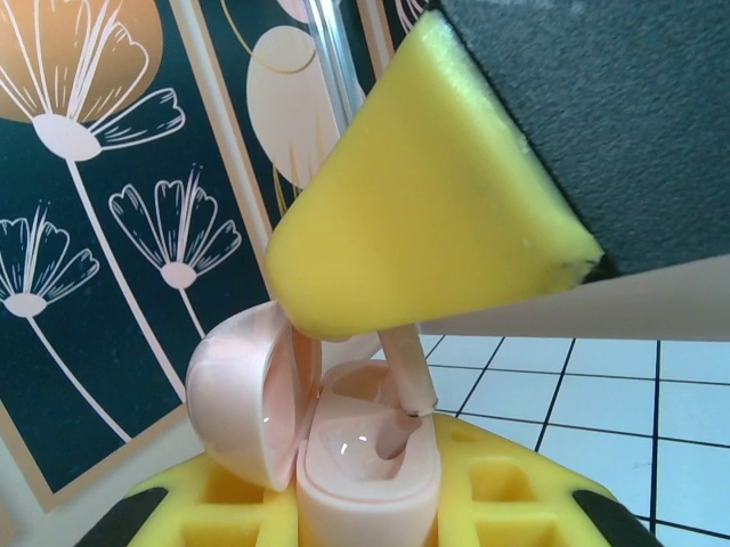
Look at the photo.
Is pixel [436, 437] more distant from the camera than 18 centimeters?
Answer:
No.
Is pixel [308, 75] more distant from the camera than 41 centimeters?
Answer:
Yes.
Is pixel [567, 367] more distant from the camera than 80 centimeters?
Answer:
No.
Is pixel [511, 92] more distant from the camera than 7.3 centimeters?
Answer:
No.
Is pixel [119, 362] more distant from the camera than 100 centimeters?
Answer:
No.
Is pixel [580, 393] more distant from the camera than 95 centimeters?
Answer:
No.
